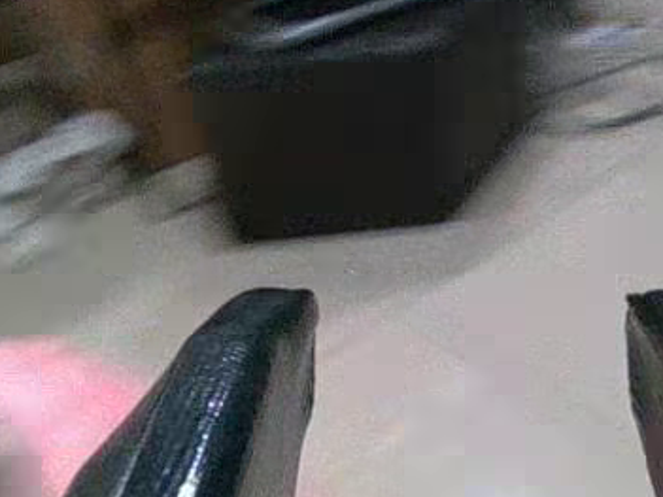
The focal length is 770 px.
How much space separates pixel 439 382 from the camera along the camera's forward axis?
34.42 inches

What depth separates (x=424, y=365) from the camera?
89.3 cm

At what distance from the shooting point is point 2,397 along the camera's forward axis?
0.497 m

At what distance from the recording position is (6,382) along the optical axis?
510 mm

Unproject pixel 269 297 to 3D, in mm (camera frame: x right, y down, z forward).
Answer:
(-7, 6, 93)

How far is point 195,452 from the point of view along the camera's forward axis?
6.5 centimetres

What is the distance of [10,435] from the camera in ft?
1.527

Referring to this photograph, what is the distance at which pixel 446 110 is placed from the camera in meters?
0.993

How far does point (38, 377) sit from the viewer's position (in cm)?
51.6

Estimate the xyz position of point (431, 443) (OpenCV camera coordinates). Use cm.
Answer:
(10.7, 20.7, 81.8)

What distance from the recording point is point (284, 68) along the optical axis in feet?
3.206

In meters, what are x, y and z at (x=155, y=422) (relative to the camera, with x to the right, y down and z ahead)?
(-0.015, 0.015, 0.069)
